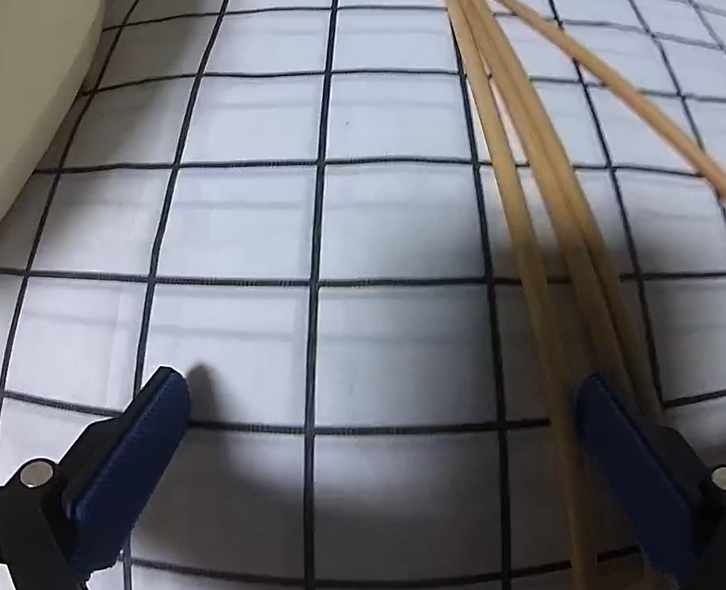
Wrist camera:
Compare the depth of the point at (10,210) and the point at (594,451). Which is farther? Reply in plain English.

Looks like the point at (10,210).

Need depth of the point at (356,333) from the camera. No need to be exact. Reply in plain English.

Close to 12 centimeters.

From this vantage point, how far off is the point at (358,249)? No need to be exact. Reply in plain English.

Depth: 13 centimeters.

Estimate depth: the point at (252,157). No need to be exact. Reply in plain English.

Depth: 14 centimeters.

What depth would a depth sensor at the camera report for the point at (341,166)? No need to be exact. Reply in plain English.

Roughly 14 centimeters.

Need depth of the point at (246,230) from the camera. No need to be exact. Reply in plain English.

Depth: 13 centimeters.

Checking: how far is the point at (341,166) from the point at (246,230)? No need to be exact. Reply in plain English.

Somewhere around 3 centimeters.

